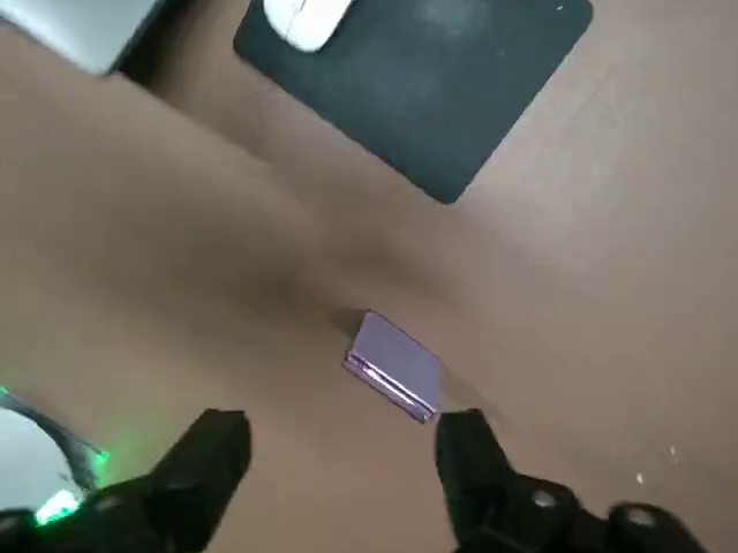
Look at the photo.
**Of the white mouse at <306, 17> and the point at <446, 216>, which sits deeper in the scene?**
The more distant is the point at <446, 216>.

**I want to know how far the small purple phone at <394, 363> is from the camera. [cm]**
It's about 32.0 cm away.

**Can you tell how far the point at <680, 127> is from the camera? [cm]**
About 30.8 cm from the camera.

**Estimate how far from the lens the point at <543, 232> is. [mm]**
It's roughly 344 mm from the lens.

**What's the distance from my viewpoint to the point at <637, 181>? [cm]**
Looks like 32.3 cm.

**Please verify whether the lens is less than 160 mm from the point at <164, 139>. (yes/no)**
No.

